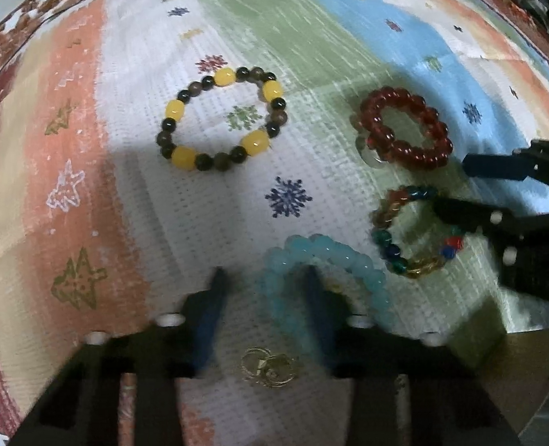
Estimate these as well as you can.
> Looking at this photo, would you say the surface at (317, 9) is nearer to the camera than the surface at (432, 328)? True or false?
false
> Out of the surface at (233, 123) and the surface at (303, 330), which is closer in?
the surface at (303, 330)
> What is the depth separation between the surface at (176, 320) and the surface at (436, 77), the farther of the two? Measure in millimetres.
around 83mm
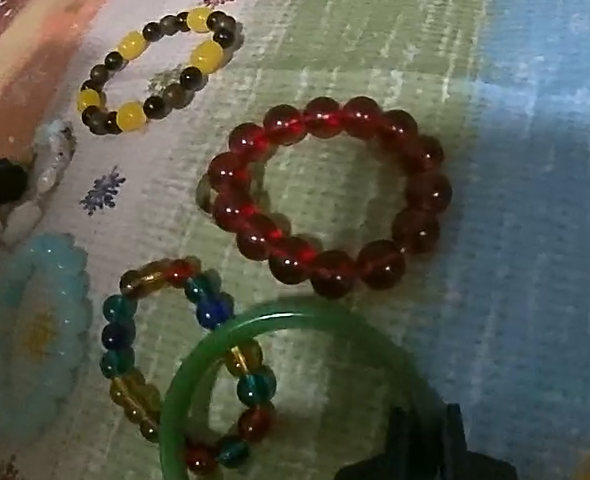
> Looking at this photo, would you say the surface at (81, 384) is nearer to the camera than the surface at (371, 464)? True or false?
false
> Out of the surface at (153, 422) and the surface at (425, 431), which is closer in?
the surface at (425, 431)
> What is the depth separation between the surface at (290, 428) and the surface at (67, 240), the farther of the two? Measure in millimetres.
around 59mm
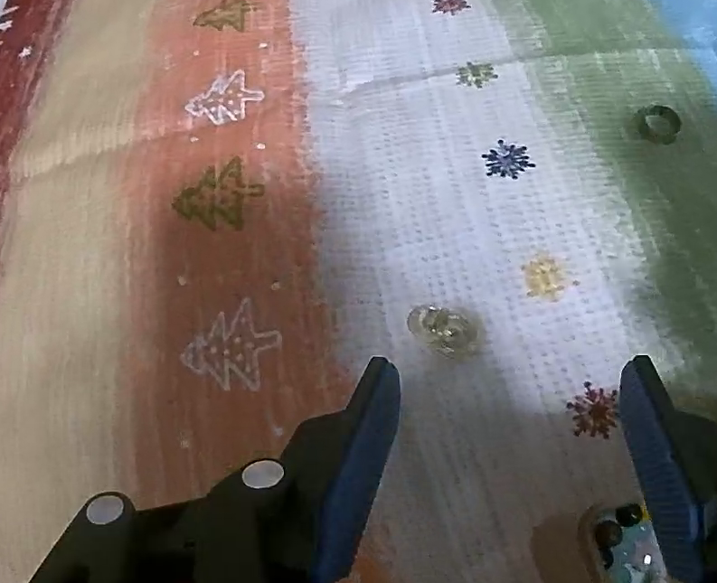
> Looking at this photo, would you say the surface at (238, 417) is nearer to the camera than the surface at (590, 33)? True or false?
true
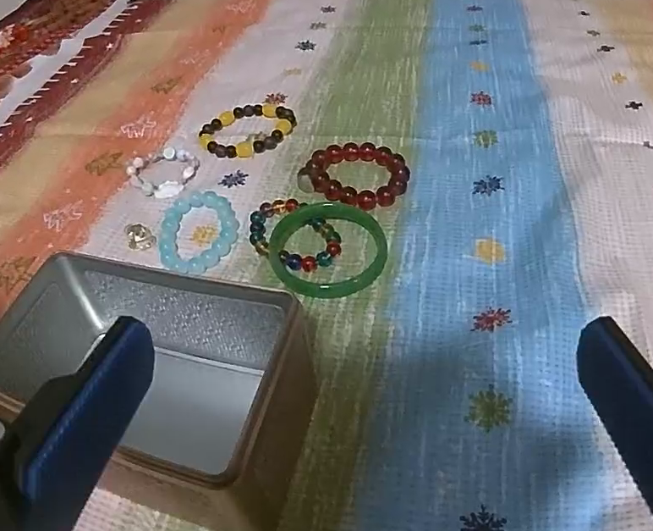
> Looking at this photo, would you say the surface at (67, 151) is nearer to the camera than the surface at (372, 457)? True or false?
false
